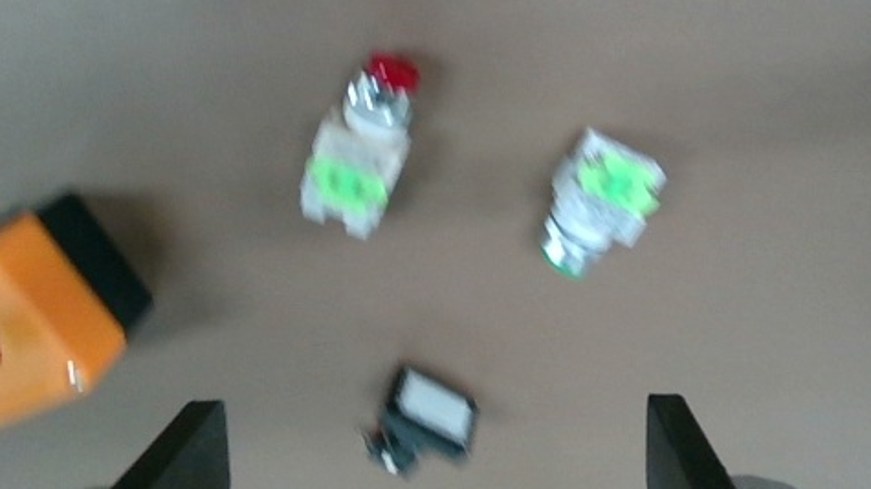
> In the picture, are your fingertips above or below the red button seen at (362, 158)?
below
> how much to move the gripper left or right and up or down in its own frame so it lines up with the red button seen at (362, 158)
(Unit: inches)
1.8 inches to the left, 1.7 inches up
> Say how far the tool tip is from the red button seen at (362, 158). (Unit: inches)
6.5 inches
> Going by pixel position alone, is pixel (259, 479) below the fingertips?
yes
